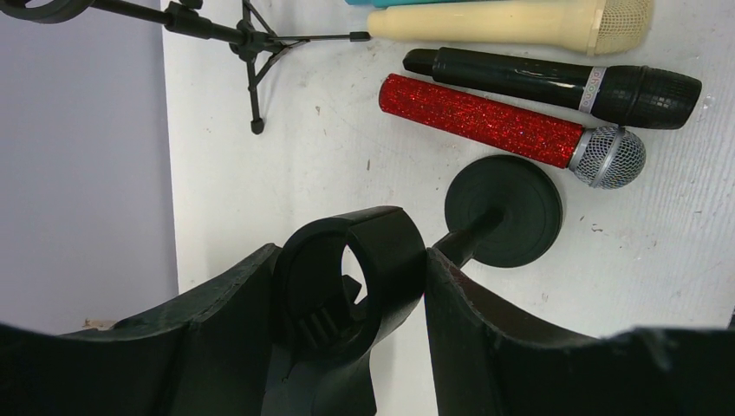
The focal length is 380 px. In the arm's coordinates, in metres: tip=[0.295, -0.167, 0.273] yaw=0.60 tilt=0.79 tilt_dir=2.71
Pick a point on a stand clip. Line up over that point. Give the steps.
Stand clip: at (391, 244)
Spot straight below the gripper: (352, 255)
Gap right in the picture: about 0.021 m
Gap up in the picture: about 0.009 m
Picture right, in the arm's axes = (cos(yaw), sin(yaw)) = (cos(0.60), sin(0.60)) = (0.825, 0.565)
Picture up, in the arm's axes = (-sin(yaw), cos(yaw)) = (-0.565, 0.825)
Move = gap right * picture right + gap up * picture up = 0.021 * (0.825, 0.565) + 0.009 * (-0.565, 0.825) = (0.012, 0.019) m
Target = tip + move = (0.295, -0.167) + (0.012, 0.019) = (0.307, -0.148) m
Length of the move = sqrt(0.012^2 + 0.019^2) = 0.022 m
Lined up already (within 0.02 m)? 0.022 >= 0.02, so no
